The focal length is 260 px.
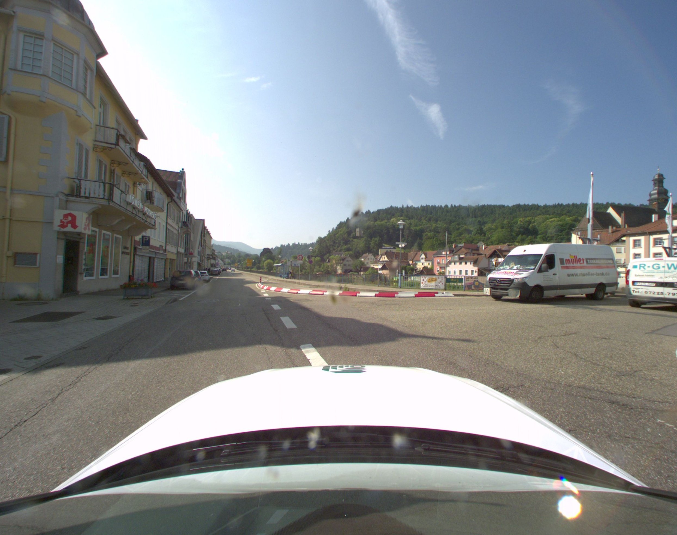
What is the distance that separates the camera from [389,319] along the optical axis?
24.1ft

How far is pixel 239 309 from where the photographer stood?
364 inches

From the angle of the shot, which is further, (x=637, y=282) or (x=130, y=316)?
(x=637, y=282)

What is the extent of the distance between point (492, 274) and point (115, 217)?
61.8ft

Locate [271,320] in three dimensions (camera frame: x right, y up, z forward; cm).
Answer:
(-183, -144, 727)

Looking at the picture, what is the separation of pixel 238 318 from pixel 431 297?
8856 mm

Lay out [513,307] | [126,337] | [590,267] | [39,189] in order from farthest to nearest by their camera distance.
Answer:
1. [590,267]
2. [39,189]
3. [513,307]
4. [126,337]

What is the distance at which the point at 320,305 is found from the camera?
10100 millimetres

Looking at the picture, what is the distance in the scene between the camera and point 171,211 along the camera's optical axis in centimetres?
3160

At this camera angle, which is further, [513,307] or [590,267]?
[590,267]

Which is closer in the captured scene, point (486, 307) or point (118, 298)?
point (486, 307)

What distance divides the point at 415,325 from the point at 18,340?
8560 millimetres

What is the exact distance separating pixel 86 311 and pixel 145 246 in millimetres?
11087

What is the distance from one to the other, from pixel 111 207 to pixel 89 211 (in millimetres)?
789

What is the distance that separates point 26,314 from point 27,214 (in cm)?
476

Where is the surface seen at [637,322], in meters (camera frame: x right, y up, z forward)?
(7.64, -1.38, 6.72)

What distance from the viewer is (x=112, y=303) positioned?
1046 cm

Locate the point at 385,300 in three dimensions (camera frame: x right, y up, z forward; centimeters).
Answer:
(208, -145, 1168)

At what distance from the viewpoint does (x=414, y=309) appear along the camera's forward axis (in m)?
8.91

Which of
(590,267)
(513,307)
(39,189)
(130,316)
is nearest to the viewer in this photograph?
(130,316)

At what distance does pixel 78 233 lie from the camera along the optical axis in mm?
10816

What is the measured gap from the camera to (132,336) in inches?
228

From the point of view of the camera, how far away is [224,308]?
31.4ft
